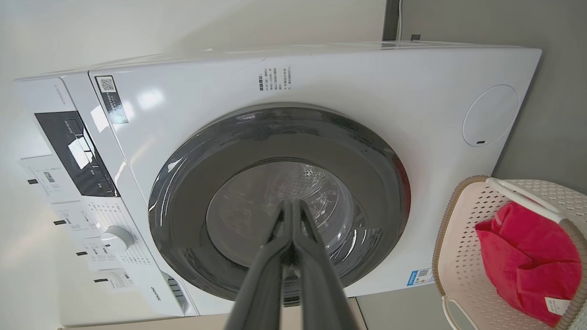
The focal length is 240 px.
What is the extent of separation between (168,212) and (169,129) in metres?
0.15

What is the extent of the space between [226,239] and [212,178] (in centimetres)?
18.8

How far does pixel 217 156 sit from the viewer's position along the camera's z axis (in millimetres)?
388

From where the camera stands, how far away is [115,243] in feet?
1.65

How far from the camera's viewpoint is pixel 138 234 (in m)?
0.50

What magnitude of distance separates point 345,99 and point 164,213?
0.39 meters

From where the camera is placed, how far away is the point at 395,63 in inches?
16.54

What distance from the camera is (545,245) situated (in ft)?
1.20

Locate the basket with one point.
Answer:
[462,262]

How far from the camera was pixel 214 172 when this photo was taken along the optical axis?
0.41m

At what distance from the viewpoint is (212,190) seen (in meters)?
0.42

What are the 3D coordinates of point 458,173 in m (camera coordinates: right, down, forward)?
(0.372, 0.019, 0.528)

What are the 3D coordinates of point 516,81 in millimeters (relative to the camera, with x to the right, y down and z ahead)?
(441, -165, 465)

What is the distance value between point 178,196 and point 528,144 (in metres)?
0.70

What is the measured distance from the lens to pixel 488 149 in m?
0.52
